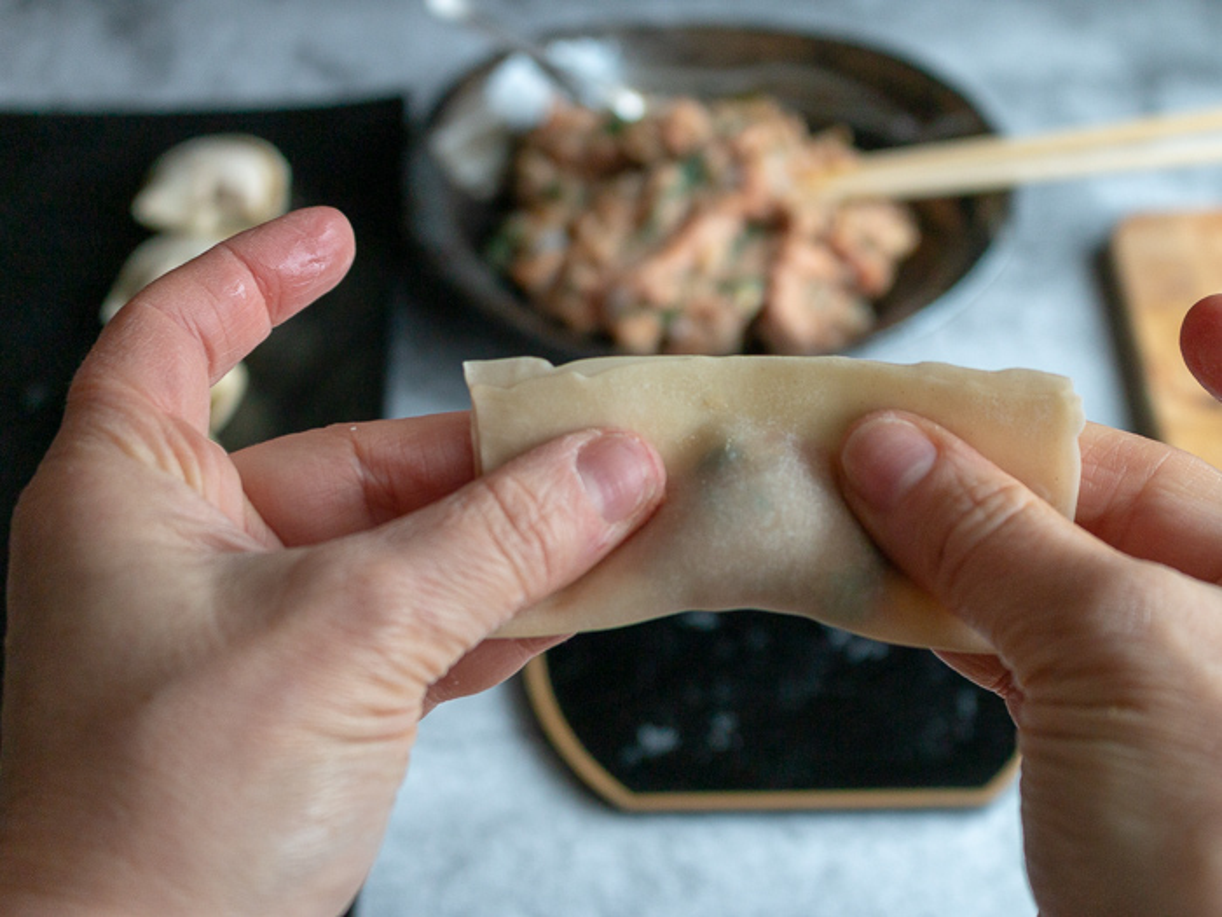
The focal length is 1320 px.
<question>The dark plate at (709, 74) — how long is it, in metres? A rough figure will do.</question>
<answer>Approximately 0.17 metres</answer>
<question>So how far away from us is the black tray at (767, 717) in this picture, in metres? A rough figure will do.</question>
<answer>Approximately 0.32 metres</answer>
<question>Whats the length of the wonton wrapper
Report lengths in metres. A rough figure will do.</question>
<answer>Approximately 0.10 metres</answer>
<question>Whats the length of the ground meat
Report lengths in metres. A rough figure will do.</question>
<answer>Approximately 0.11 metres</answer>
